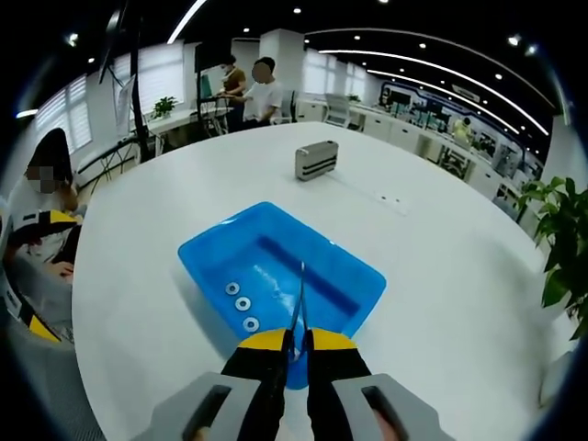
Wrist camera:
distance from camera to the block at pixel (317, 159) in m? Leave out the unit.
0.376
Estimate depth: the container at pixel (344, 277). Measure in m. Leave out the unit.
0.186
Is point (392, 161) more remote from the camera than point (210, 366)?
Yep
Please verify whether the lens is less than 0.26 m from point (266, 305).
Yep
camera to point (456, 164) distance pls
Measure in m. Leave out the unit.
3.079
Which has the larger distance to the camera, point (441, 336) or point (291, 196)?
point (291, 196)
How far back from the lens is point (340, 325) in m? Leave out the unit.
0.175
